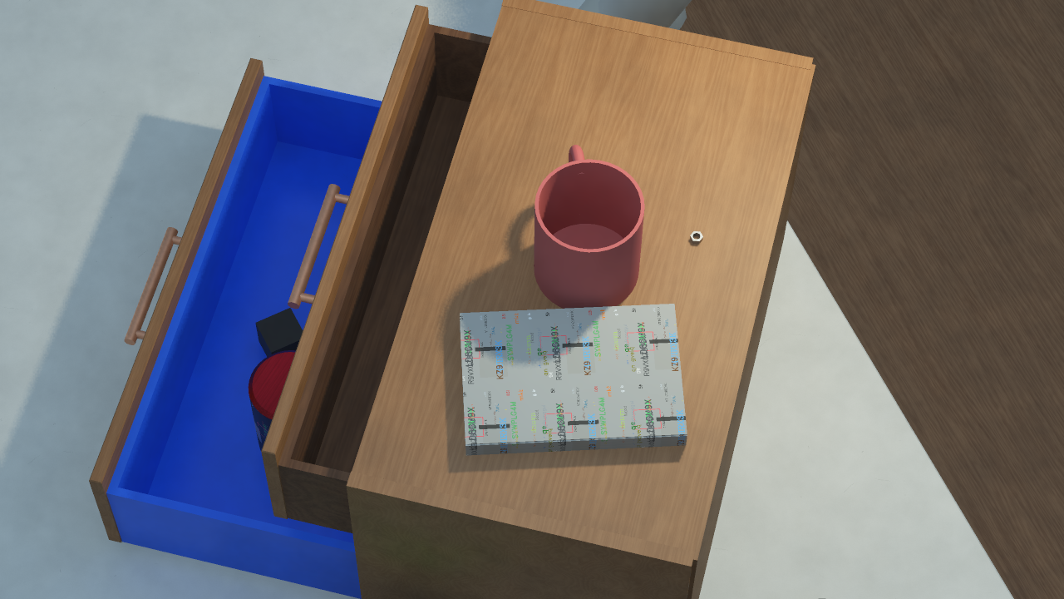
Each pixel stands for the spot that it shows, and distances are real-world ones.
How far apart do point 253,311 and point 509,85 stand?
38.3cm

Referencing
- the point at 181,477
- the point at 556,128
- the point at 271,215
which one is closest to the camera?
the point at 556,128

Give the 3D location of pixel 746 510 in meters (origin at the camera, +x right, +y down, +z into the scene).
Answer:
(0.201, 0.198, 2.288)

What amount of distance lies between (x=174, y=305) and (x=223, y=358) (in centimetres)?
11.2

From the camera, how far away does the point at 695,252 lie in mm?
2080

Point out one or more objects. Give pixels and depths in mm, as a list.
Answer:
- cube [279,332]: 2319 mm

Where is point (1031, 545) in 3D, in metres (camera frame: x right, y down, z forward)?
(0.631, 0.311, 3.087)

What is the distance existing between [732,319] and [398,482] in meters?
0.315

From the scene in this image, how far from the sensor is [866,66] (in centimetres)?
345.8

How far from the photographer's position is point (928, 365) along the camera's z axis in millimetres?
3216

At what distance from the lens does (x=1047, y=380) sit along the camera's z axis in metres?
3.206

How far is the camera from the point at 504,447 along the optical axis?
1.972 m

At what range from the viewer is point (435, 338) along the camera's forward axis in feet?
6.681

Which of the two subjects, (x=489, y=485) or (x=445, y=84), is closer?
(x=489, y=485)

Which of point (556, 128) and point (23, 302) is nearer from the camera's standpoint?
point (556, 128)

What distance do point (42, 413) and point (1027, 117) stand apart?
1.627 m

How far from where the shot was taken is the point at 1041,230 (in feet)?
10.899

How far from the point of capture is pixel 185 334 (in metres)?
2.282
